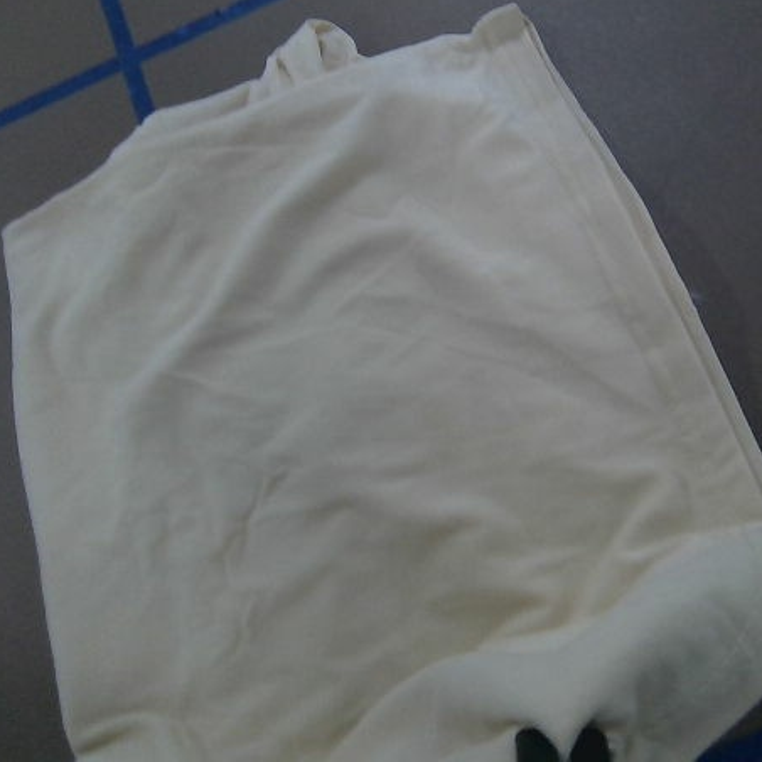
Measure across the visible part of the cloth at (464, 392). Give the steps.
True span: about 30.9 cm
Edges: (16, 427), (722, 373)
Apparent span = sqrt((722 - 16)^2 + (427 - 373)^2) = 708 px
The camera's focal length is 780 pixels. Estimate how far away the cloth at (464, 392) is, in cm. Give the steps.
Distance from the camera = focal length * true span / apparent span = 780 * 30.9 / 708 = 34.0 cm
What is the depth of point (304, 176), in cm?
36.5
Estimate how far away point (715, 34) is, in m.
0.358
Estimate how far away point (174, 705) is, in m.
0.302
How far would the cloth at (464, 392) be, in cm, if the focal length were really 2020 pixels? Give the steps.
Distance from the camera = focal length * true span / apparent span = 2020 * 30.9 / 708 = 88.2 cm
